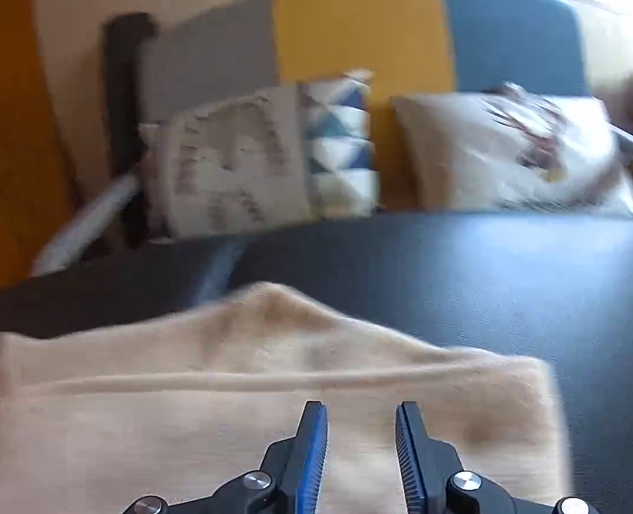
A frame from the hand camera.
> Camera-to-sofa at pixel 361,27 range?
The depth is 0.678 metres.
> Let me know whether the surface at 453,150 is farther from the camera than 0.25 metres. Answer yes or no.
Yes.
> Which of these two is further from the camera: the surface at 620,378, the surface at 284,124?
I think the surface at 284,124.
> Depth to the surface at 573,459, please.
That's 0.112 metres.
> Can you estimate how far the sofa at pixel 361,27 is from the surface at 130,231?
Estimated: 0.740 metres.
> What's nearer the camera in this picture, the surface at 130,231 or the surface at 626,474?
Closer: the surface at 626,474
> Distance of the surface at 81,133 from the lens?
The surface at 81,133 sits about 1.057 metres away.
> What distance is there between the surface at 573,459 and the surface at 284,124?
They're about 0.683 metres apart.
